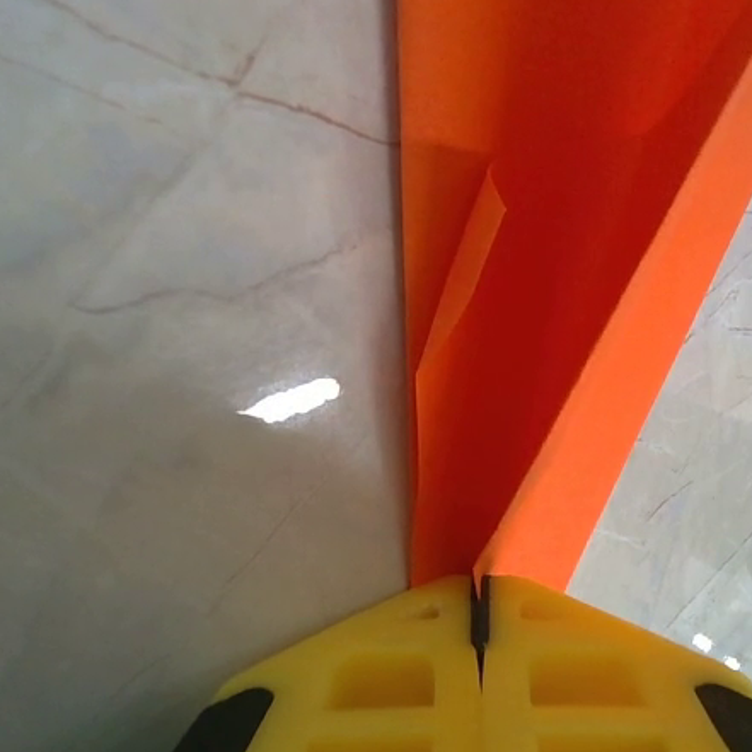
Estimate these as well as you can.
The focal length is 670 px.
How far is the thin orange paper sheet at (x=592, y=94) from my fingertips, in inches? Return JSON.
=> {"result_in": 2.7}
